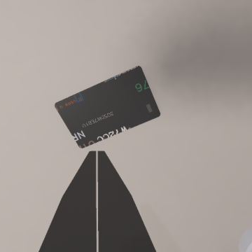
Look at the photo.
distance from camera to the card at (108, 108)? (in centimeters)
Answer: 27.1
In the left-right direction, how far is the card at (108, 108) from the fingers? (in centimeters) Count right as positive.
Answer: +1.1
